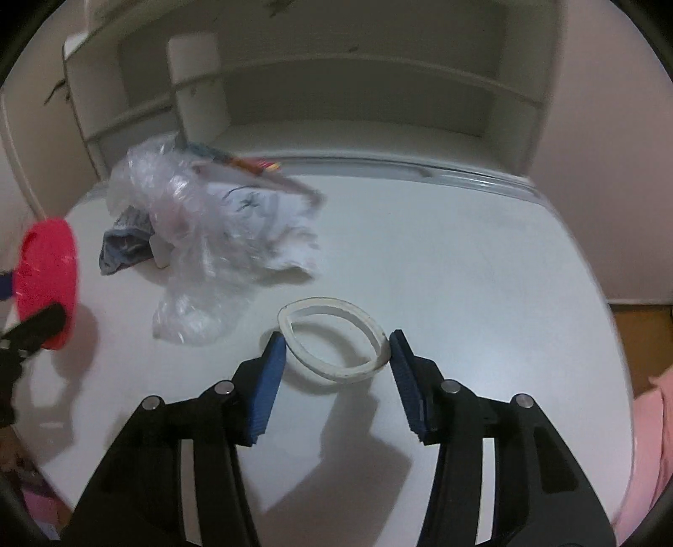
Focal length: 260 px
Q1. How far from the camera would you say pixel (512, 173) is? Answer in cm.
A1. 29.8 cm

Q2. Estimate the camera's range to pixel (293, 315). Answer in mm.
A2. 135 mm

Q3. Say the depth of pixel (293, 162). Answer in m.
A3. 0.285 m

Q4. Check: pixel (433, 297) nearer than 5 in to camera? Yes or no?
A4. no

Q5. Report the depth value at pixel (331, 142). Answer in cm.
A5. 32.0 cm

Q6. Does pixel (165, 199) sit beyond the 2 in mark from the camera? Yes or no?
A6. yes

